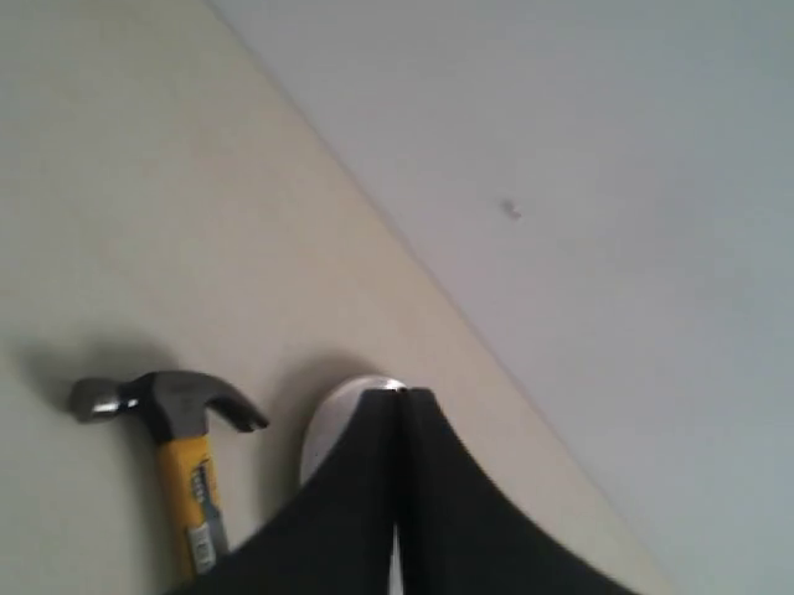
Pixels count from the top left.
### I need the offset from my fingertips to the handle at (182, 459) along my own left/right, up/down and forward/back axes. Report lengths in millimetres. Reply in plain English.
Getting the fingertips onto the handle requires moving 115 mm left, 138 mm down and 171 mm forward.

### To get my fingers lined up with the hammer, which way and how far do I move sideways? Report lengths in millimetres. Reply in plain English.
To be in line with the hammer, the fingertips should slide 124 mm left.

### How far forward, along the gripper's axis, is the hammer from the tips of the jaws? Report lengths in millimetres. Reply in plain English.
Moving straight along its axis, the tool tip reaches the level of the hammer after 188 mm.

